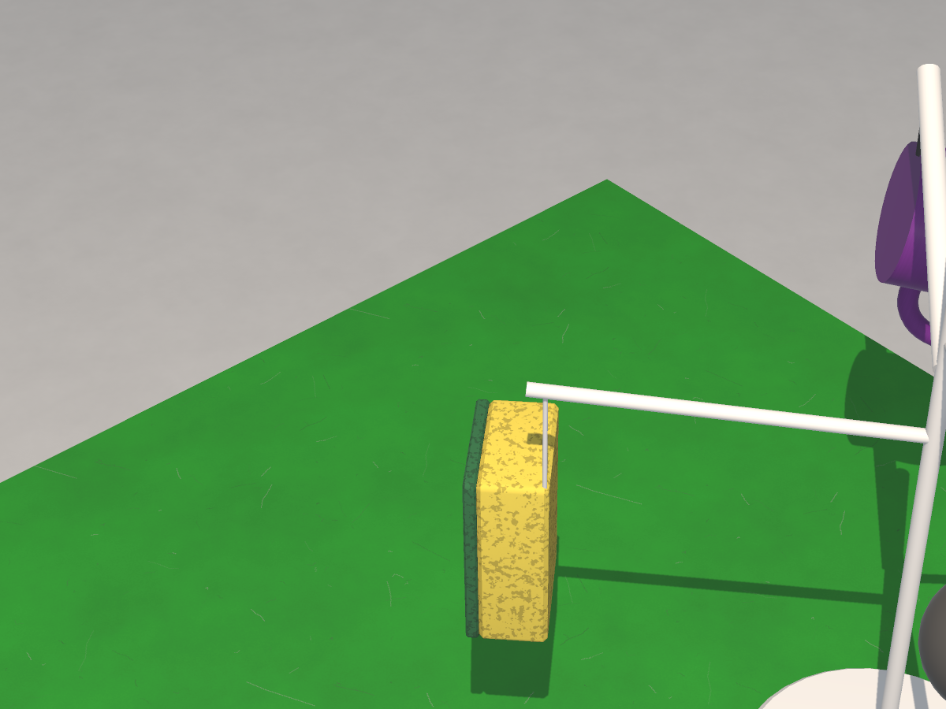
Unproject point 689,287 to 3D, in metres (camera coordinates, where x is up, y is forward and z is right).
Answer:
(0.043, 1.300, 0.138)

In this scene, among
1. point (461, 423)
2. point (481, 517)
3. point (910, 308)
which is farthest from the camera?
point (461, 423)

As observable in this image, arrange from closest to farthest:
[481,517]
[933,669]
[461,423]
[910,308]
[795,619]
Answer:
[933,669] → [481,517] → [910,308] → [795,619] → [461,423]

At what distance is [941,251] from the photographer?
844 mm

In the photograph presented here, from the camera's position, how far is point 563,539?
1120mm

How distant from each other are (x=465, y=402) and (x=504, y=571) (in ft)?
1.028

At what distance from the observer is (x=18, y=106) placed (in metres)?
2.907

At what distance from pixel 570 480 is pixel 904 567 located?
0.988 ft

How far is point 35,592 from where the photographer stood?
1.094 metres

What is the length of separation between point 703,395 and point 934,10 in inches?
79.78

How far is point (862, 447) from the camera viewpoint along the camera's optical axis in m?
1.175

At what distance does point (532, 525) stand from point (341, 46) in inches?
87.25

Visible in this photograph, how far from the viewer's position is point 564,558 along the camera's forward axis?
110.7cm

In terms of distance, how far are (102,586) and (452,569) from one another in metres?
0.188

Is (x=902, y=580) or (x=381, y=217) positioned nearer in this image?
(x=902, y=580)

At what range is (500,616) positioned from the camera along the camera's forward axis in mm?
925

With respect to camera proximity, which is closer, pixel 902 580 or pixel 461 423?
pixel 902 580

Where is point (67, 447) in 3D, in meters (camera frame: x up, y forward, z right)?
(-0.106, 2.320, -0.462)

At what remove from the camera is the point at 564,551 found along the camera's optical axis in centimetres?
111.2

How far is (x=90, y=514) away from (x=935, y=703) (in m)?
0.471

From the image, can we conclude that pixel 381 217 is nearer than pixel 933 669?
No

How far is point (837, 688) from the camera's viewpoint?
3.321 ft

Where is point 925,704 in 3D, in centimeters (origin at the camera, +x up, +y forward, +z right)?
(-17.3, 100.3, 22.3)
